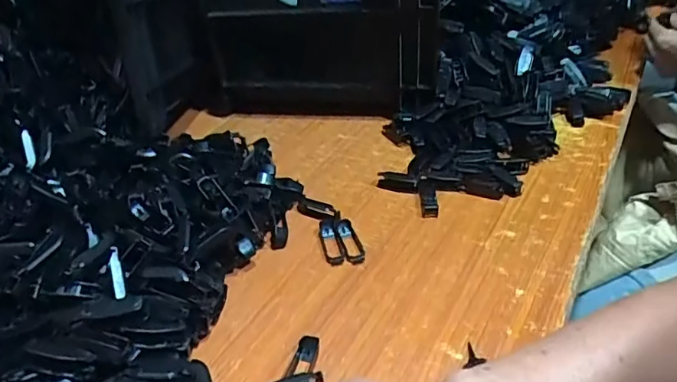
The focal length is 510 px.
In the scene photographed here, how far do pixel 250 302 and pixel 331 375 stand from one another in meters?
0.109

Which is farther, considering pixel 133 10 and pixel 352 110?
pixel 352 110

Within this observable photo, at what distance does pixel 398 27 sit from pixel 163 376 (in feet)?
1.531

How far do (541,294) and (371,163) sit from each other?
0.258 meters

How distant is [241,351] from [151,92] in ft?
1.082

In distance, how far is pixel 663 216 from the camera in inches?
25.97

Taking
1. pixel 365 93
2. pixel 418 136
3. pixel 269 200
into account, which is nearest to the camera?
pixel 269 200

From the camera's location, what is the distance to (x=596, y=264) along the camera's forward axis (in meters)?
0.683

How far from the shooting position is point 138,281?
0.429m

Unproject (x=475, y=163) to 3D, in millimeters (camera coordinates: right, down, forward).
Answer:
(157, -31, 586)

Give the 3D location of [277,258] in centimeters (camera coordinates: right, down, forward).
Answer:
(-6.1, 6.7, 51.5)

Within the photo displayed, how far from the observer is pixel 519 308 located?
1.441ft

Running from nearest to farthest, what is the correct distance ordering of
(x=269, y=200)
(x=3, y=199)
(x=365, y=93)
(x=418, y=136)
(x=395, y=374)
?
1. (x=395, y=374)
2. (x=3, y=199)
3. (x=269, y=200)
4. (x=418, y=136)
5. (x=365, y=93)

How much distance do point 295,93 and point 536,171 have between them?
1.108 feet

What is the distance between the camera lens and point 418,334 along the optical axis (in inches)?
16.86

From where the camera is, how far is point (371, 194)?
1.926 ft

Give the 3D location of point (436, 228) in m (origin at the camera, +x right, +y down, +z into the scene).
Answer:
(0.101, 0.038, 0.527)

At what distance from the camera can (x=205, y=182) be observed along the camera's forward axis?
0.515 meters

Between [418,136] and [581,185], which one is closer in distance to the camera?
[581,185]

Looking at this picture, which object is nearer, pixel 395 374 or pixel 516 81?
pixel 395 374

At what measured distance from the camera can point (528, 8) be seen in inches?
28.05

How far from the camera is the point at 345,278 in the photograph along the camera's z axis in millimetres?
484

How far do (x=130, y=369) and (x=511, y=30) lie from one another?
610 mm
